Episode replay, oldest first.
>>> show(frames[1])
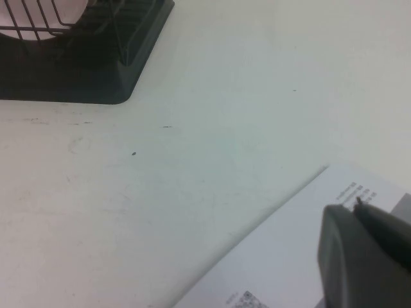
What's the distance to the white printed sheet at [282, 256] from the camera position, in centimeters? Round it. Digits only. 25
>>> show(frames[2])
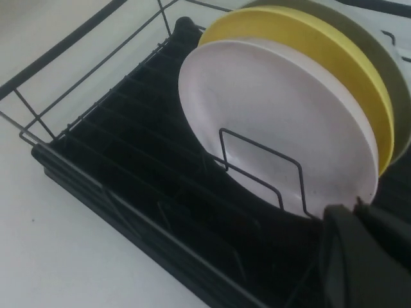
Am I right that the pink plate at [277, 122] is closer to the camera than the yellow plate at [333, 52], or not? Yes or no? no
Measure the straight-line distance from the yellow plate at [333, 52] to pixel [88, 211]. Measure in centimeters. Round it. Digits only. 32
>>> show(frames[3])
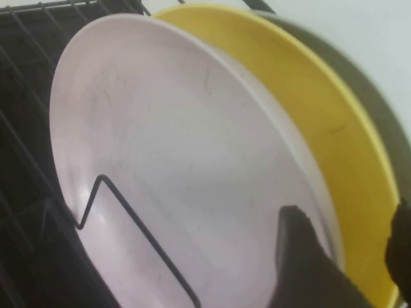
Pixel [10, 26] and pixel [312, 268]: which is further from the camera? pixel [10, 26]
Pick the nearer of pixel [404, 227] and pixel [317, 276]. pixel [317, 276]
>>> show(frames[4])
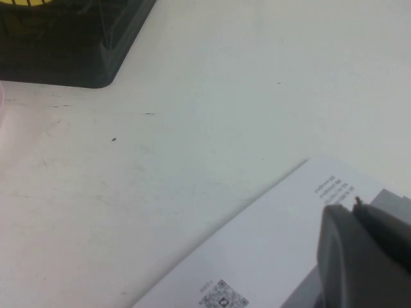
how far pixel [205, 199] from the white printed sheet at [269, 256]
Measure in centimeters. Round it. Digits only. 6
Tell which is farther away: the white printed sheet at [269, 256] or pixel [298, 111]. pixel [298, 111]
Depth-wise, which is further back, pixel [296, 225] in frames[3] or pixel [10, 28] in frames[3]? pixel [10, 28] in frames[3]
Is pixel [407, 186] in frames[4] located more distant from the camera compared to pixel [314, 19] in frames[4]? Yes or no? no
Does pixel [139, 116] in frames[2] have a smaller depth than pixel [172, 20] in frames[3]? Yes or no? no
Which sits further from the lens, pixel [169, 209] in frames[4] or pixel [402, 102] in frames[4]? pixel [402, 102] in frames[4]
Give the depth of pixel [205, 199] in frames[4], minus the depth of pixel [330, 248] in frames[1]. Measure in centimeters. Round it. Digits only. 17
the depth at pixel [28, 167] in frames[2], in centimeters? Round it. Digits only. 53
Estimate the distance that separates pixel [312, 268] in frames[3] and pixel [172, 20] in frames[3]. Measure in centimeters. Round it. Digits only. 13
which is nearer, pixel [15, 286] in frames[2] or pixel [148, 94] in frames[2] pixel [15, 286] in frames[2]
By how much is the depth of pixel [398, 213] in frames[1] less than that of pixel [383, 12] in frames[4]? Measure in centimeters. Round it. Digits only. 26
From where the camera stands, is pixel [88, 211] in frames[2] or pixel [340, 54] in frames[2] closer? pixel [340, 54] in frames[2]
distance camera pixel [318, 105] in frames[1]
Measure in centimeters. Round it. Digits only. 38
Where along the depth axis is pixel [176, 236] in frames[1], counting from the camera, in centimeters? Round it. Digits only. 27
